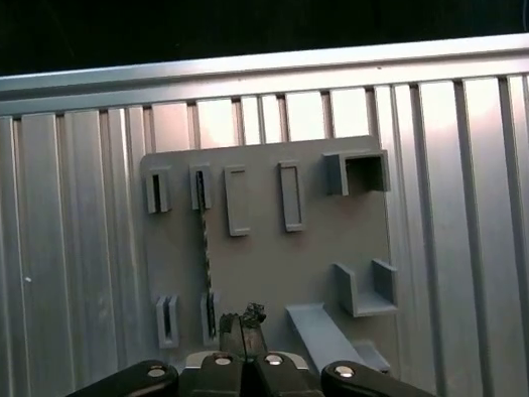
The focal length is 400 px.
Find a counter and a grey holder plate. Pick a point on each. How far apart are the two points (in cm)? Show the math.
Counter: pixel (42, 247), depth ≈ 35.3 cm
Grey holder plate: pixel (283, 266), depth ≈ 34.5 cm
Difference across the image ≈ 21.3 cm
Depth difference = 35.3 - 34.5 = 0.8 cm
Straight-line distance = √(difference across the image² + depth difference²) = √(21.3² + 0.8²) = 21.3 cm
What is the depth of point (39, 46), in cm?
117.2
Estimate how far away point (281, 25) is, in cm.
116.2
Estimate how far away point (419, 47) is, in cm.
35.4
